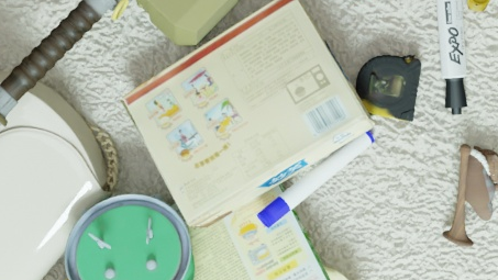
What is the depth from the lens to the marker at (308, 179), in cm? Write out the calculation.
Opposite edges: (261, 222), (372, 132)
True size across the line of sight ≈ 14.4 cm
Size in pixels = sqrt((372 - 261)^2 + (222 - 132)^2) = 143 px
Focal length ≈ 1010 px
Depth = focal length * true size / size in pixels = 1010 * 14.4 / 143 = 101.7 cm
